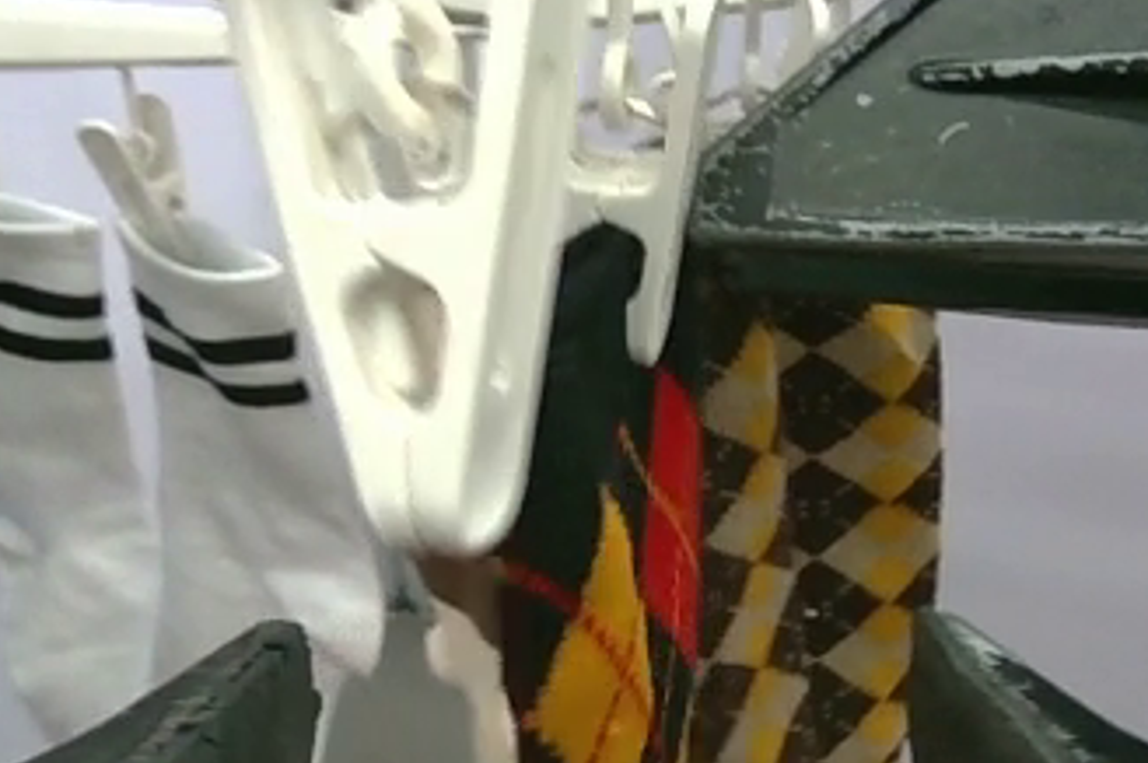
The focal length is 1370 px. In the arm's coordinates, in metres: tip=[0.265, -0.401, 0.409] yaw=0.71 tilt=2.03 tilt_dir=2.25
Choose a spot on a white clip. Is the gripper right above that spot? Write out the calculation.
White clip: at (425, 295)
Spot straight below the gripper: (604, 650)
Offset right in the picture ≈ -0.012 m
Offset up in the picture ≈ -0.019 m (as if seen from straight overhead; perspective puts the point's pixel above the landing spot)
Picture right, in the arm's axes = (cos(yaw), sin(yaw)) = (cos(0.71), sin(0.71)) = (0.758, 0.652)
Picture up, in the arm's axes = (-sin(yaw), cos(yaw)) = (-0.652, 0.758)
Move = offset right · picture right + offset up · picture up = -0.012 · (0.758, 0.652) + (-0.019) · (-0.652, 0.758) = (0.003, -0.022) m
Target = tip + move = (0.265, -0.401) + (0.003, -0.022) = (0.268, -0.423) m
Length of the move = √(0.003² + (-0.022)²) = 0.022 m
Lined up (within 0.02 m)? 0.022 ≥ 0.02, so no
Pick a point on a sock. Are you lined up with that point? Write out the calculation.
Sock: at (12, 281)
Spot straight below the gripper: (604, 650)
Offset right in the picture ≈ -0.183 m
Offset up in the picture ≈ 0.269 m
Picture right, in the arm's axes = (cos(yaw), sin(yaw)) = (cos(0.71), sin(0.71)) = (0.758, 0.652)
Picture up, in the arm's axes = (-sin(yaw), cos(yaw)) = (-0.652, 0.758)
Move = offset right · picture right + offset up · picture up = -0.183 · (0.758, 0.652) + 0.269 · (-0.652, 0.758) = (-0.314, 0.085) m
Target = tip + move = (0.265, -0.401) + (-0.314, 0.085) = (-0.049, -0.316) m
Length of the move = √((-0.314)² + 0.085²) = 0.325 m
Lined up (within 0.02 m)? 0.325 ≥ 0.02, so no
